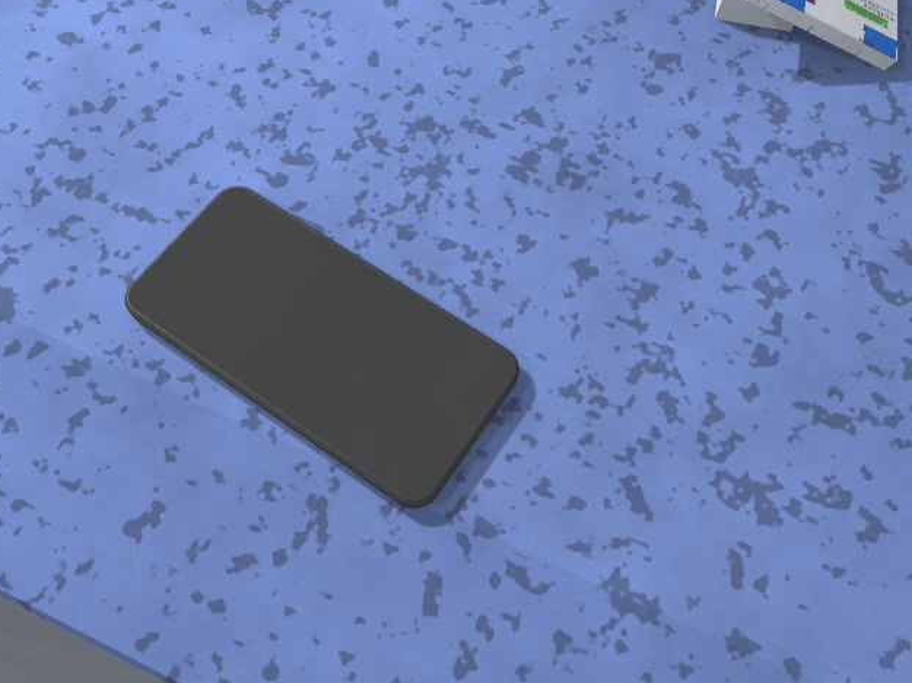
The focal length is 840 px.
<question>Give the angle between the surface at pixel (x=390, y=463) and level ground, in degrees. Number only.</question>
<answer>0</answer>
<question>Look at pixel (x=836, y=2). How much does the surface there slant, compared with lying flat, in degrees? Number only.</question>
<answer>20</answer>
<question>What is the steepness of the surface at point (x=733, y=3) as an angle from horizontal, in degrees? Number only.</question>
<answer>90</answer>
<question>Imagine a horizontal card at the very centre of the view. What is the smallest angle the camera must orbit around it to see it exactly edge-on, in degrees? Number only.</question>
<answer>66</answer>
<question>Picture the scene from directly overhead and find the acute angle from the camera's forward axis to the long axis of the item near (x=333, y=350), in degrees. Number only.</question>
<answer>58</answer>
